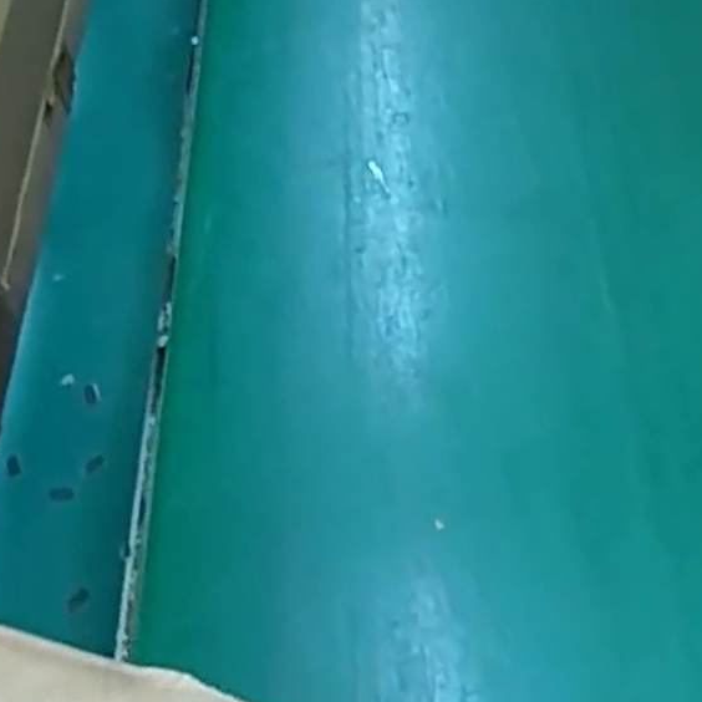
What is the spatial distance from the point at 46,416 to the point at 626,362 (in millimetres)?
216

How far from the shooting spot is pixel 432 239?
396 mm

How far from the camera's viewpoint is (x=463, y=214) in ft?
1.32

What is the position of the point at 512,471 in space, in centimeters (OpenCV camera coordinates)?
(5.7, 4.2, 34.4)

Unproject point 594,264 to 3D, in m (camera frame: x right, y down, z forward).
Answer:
(0.101, -0.036, 0.393)

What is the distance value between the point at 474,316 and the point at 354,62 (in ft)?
0.48

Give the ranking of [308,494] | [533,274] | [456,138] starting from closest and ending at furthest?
[308,494] → [533,274] → [456,138]

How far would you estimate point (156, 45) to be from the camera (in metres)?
0.44

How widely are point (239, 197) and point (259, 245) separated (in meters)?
0.03

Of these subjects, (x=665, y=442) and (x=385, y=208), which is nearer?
(x=665, y=442)

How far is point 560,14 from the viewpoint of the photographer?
47.2 cm

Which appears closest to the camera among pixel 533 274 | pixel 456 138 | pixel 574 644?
pixel 574 644

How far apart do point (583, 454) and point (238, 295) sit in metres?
0.15

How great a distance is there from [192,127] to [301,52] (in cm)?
6.6

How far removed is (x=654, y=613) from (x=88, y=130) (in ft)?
0.98

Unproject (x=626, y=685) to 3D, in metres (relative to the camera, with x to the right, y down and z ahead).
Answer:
(0.087, 0.105, 0.312)

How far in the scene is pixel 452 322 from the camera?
1.238ft

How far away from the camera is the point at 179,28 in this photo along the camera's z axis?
0.45 meters

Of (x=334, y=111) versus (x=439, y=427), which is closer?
(x=439, y=427)

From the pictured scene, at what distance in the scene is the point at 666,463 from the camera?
13.70 inches

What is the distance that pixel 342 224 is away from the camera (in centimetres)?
39.6

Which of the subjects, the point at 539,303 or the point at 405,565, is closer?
the point at 405,565

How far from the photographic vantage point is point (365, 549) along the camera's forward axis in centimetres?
33.8
